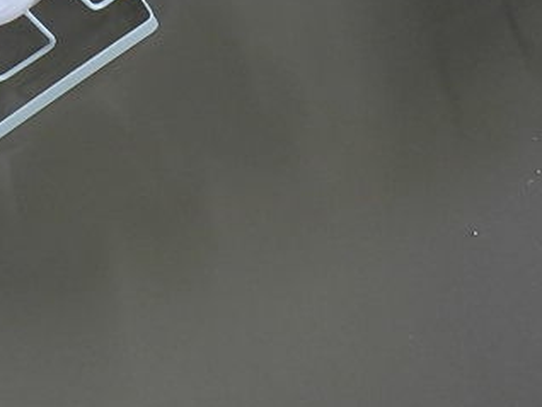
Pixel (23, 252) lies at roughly 462 millimetres from the camera.
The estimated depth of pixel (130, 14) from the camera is 481 millimetres.
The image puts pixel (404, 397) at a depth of 429 millimetres.
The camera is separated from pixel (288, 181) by 455 millimetres.
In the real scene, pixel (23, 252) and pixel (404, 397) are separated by 233 millimetres, point to point.
